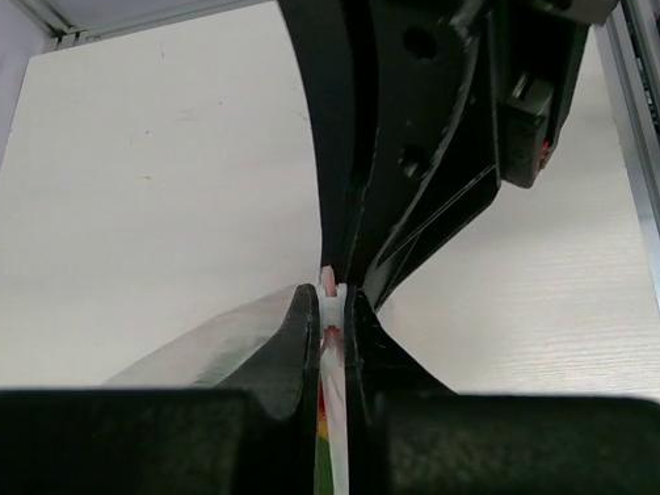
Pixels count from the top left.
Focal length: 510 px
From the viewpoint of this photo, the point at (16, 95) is 27.0in away.
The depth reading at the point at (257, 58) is 23.3in.
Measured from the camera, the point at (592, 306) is 15.9in away.
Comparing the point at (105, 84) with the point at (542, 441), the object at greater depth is the point at (105, 84).
